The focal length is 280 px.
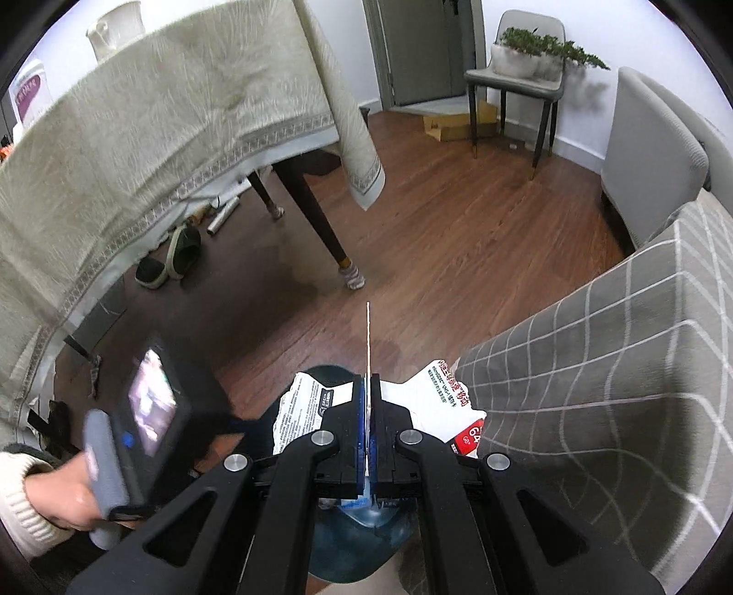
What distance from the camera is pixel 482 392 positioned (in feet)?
1.02

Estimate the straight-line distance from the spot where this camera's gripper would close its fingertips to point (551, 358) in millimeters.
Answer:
155

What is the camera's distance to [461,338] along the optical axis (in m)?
0.64

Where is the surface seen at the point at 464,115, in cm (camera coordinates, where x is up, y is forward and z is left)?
(110.5, 125.7, -56.7)

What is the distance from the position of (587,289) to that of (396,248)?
70.6 cm

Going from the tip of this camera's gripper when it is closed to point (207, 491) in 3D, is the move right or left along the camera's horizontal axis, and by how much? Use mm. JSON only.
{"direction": "left", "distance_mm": 42}

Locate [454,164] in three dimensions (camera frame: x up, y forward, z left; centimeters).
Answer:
(64.8, 110.5, -39.9)

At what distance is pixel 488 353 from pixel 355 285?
19.57 inches

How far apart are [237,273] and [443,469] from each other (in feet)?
3.21

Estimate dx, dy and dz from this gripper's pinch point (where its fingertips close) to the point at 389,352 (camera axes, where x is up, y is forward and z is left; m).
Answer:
(-0.065, 0.517, -0.055)

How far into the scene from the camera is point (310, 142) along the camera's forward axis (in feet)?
1.17

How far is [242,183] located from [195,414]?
1.52 m

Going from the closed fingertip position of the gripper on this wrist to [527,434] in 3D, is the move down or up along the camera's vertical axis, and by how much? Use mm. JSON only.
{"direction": "down", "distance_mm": 60}

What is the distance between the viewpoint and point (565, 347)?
0.17 meters

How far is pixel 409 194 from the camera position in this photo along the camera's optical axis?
1.00 meters

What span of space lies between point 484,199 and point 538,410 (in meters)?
0.95

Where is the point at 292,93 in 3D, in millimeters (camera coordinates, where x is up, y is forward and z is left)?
(299, 295, 102)

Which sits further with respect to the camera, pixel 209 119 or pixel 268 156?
pixel 268 156

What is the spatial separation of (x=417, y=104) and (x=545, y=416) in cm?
237.9

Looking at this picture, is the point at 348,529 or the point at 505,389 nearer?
the point at 505,389

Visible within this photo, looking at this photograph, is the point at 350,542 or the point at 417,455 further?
the point at 350,542

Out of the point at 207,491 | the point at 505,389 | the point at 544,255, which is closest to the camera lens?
the point at 207,491

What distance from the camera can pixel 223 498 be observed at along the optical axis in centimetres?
5.1

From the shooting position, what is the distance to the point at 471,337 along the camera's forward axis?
0.63m

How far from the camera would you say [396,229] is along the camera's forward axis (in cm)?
89.2

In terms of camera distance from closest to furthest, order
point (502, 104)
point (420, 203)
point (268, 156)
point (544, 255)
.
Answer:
point (268, 156) → point (544, 255) → point (420, 203) → point (502, 104)

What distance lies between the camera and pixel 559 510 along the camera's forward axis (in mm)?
42
